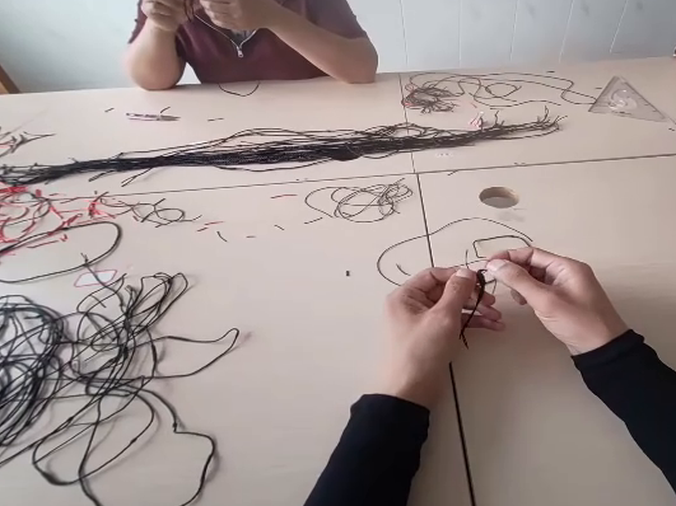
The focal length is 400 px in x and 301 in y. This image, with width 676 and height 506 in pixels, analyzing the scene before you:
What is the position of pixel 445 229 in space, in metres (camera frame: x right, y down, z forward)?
(0.126, -0.036, 0.453)

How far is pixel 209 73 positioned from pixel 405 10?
1.137m

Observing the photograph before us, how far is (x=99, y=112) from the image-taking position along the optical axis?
0.891 metres

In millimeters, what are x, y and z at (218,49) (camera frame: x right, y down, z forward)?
(-243, -566, 858)

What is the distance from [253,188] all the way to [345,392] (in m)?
0.385

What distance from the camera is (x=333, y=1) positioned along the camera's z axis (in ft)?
2.492

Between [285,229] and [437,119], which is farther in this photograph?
[437,119]

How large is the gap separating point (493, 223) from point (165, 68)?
81.1 cm

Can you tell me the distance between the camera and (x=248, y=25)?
68.6cm

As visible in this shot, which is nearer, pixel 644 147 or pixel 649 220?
pixel 649 220

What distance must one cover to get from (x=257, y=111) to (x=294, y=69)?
0.591 ft

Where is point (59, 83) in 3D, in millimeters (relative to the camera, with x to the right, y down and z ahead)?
(-1116, -952, 1894)

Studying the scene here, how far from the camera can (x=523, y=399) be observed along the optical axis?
29.8 centimetres

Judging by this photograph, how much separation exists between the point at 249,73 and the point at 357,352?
0.831m

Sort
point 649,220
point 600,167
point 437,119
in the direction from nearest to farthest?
point 649,220 → point 600,167 → point 437,119

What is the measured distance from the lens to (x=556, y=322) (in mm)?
271

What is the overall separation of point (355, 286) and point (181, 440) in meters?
0.195

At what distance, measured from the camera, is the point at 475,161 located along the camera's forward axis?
1.771 ft

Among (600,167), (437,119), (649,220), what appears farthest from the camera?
(437,119)

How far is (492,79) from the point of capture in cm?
74.4

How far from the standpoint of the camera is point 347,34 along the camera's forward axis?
2.520ft

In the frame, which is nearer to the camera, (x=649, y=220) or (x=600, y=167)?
(x=649, y=220)

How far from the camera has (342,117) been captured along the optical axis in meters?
0.709
